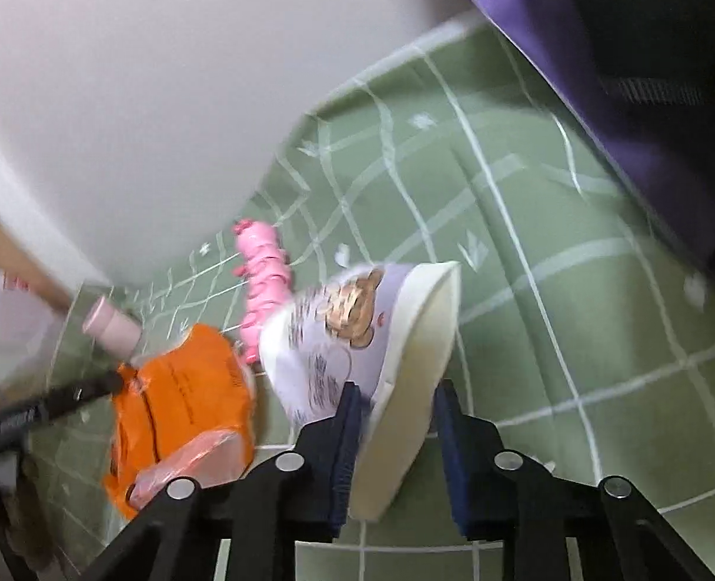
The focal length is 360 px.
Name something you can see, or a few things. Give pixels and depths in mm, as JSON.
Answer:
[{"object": "tipped printed paper cup", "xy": [361, 331], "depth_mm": 122}]

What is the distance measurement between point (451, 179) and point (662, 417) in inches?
5.41

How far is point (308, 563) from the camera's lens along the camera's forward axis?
5.10 inches

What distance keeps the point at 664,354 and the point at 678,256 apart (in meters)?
0.05

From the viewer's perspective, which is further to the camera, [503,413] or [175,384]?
[175,384]

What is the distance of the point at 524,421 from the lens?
124 millimetres

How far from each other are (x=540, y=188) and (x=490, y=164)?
0.089 feet

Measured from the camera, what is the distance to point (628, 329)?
0.10 m

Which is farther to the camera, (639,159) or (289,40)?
(289,40)

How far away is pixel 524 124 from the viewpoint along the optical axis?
16.2 cm

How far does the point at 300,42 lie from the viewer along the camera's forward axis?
231mm

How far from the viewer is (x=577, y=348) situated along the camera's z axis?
0.11m

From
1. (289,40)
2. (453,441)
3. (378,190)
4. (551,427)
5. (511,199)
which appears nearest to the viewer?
(453,441)

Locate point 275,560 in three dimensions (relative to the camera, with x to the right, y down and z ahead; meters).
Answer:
(-0.016, 0.048, 0.051)

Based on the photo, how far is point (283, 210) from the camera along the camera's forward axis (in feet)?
0.99

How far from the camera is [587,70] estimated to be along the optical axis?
0.411 feet

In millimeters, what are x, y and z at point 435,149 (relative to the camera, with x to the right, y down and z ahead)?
(40, -75, 180)

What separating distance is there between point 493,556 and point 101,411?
16.98 inches
